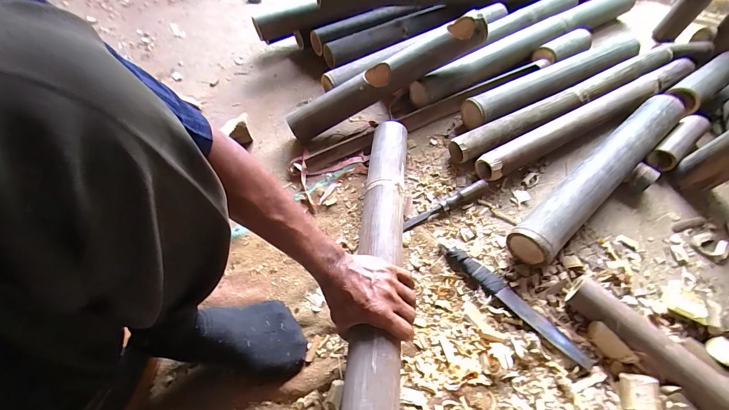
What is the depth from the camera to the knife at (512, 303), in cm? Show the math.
Edges: (442, 244), (593, 365)
True size across the line of sight: about 32.2 cm
Size in the image = sqrt((593 - 442)^2 + (365 - 244)^2) = 193 px
Focal length: about 320 px
Depth = focal length * true size / size in the image = 320 * 32.2 / 193 = 53.4 cm
